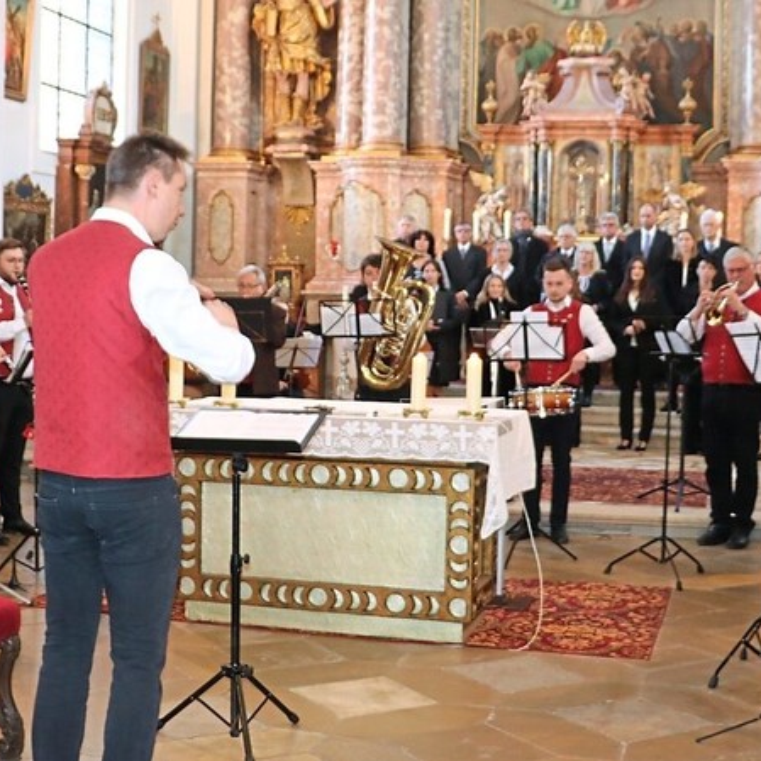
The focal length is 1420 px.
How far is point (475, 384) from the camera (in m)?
6.59
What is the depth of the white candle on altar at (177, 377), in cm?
686.3
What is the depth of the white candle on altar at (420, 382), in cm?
655.1
